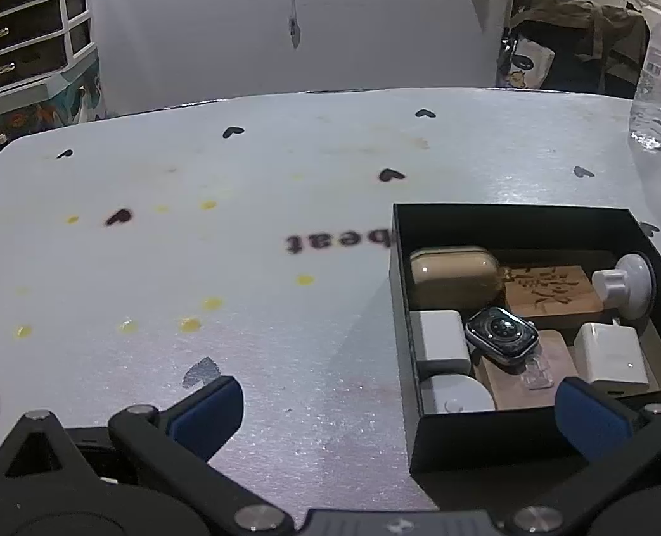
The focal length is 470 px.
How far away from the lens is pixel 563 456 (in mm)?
246

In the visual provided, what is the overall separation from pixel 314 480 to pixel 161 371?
135 mm

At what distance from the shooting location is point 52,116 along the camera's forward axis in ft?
2.91

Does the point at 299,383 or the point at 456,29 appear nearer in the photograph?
the point at 299,383

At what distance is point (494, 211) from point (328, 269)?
13.9cm

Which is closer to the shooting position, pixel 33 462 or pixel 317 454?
pixel 33 462

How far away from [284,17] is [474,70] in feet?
1.82

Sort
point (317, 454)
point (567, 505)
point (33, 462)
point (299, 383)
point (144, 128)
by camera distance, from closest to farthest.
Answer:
point (567, 505) → point (33, 462) → point (317, 454) → point (299, 383) → point (144, 128)

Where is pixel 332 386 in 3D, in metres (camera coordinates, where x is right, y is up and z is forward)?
(0.000, -0.077, 0.302)

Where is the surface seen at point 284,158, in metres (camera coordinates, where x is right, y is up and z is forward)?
(-0.054, 0.123, 0.522)

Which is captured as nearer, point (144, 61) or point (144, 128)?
point (144, 128)

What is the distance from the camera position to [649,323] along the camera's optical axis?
0.950 ft

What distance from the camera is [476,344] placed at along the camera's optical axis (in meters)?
0.29

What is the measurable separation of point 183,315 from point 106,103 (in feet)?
3.65

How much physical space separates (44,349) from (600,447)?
0.38 meters

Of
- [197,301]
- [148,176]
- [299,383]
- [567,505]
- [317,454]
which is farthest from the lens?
[148,176]

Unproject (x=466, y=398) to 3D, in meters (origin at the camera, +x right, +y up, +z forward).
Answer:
(0.080, -0.079, 0.267)

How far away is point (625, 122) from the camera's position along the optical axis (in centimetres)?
61.0

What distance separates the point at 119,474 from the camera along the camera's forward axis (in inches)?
3.57

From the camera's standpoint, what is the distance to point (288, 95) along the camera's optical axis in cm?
65.9

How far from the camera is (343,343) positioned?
32.8cm

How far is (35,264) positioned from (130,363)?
0.19 meters

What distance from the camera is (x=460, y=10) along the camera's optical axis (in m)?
1.11
